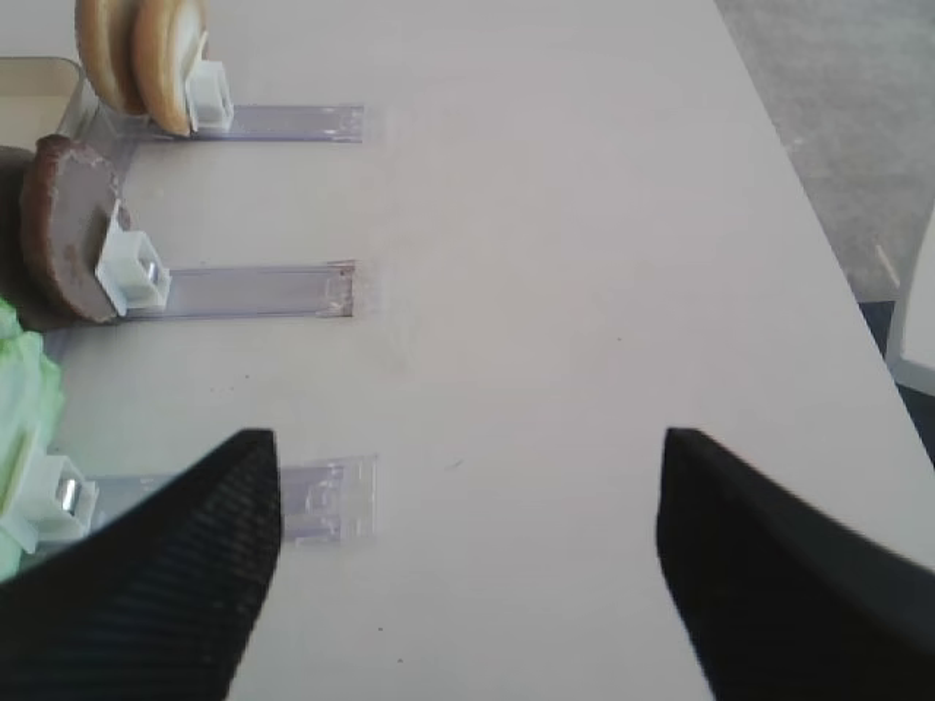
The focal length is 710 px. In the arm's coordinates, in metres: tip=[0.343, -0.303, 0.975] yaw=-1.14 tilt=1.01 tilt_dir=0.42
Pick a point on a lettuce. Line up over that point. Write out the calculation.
Lettuce: pixel (24, 380)
Spot straight below the gripper: (459, 676)
Error right in the picture ≈ -0.155 m
Error up in the picture ≈ 0.084 m
Picture right, in the arm's axes = (cos(yaw), sin(yaw)) = (cos(-1.14), sin(-1.14)) = (0.418, -0.909)
Picture up, in the arm's axes = (-sin(yaw), cos(yaw)) = (0.909, 0.418)
Move = error right × picture right + error up × picture up = -0.155 × (0.418, -0.909) + 0.084 × (0.909, 0.418) = (0.012, 0.176) m
Goal = tip + move = (0.343, -0.303) + (0.012, 0.176) = (0.355, -0.127) m
Distance to move = √(0.012² + 0.176²) = 0.176 m
Lined up before moving (within 0.02 m)? 0.176 ≥ 0.02, so no
